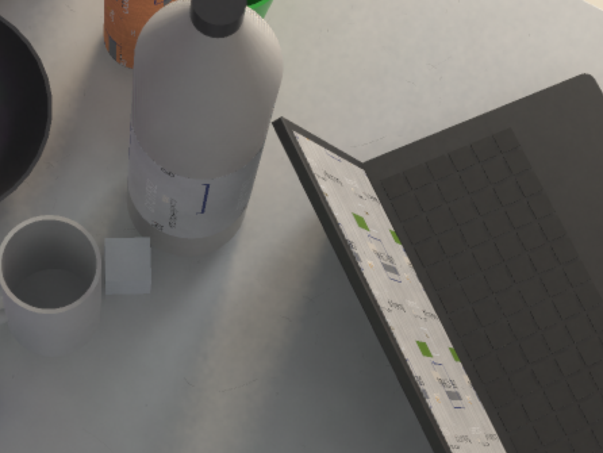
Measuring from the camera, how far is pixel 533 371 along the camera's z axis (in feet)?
3.643

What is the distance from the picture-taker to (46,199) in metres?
1.121

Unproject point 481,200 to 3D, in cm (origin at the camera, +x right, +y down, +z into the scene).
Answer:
(13.3, -1.9, 114.9)

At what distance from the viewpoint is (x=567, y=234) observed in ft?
3.772

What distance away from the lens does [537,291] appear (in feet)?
3.710

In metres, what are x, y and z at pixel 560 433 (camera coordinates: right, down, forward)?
(0.184, 0.147, 1.098)

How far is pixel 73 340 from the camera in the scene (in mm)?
1056

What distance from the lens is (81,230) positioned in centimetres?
100.2

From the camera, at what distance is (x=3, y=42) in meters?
1.118

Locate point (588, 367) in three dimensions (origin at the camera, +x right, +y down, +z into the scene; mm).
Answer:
(207, 101, 1118)

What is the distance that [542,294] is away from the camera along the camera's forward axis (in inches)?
44.52

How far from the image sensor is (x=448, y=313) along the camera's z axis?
1.117m
